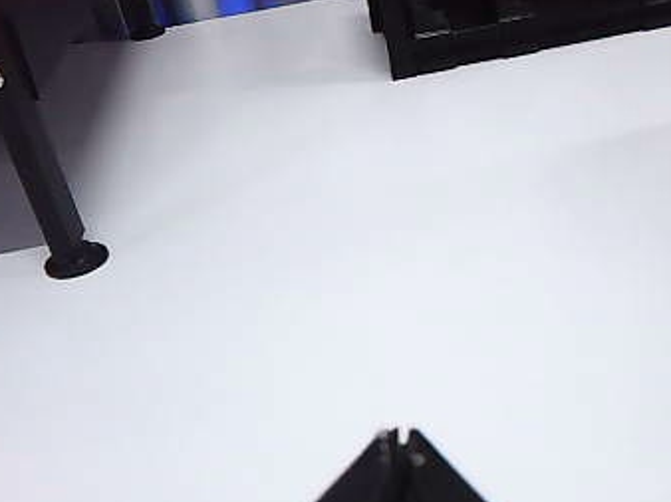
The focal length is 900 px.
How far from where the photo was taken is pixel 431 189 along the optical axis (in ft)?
1.416

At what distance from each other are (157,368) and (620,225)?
0.649 feet

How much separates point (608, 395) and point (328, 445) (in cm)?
9.3

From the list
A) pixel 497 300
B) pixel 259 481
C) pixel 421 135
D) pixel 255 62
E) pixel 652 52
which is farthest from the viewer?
pixel 255 62

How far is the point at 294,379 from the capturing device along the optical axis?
32.7cm

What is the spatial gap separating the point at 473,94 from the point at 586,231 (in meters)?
0.172

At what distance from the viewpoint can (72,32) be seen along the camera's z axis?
47.0 centimetres

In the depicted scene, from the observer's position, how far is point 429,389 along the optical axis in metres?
0.308

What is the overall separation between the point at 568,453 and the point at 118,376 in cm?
17.3

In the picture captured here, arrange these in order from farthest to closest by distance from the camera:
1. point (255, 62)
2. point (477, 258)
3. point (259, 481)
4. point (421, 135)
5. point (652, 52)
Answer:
point (255, 62) → point (652, 52) → point (421, 135) → point (477, 258) → point (259, 481)

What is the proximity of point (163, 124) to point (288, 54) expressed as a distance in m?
0.119

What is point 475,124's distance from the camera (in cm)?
48.8

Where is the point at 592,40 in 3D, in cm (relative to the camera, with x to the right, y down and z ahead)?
(16.2, -13.3, 56.3)

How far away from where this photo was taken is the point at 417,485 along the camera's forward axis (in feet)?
0.353

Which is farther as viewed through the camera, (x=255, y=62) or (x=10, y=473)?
(x=255, y=62)

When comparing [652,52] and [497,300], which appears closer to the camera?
[497,300]

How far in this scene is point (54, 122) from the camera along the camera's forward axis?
0.592m

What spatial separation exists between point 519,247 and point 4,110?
8.58 inches

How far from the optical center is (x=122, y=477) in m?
0.301

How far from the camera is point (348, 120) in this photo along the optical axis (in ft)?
1.715

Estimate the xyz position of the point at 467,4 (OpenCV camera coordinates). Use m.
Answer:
(0.088, -0.164, 0.602)

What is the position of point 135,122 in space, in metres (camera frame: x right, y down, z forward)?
(-0.122, -0.080, 0.571)

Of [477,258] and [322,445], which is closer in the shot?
[322,445]
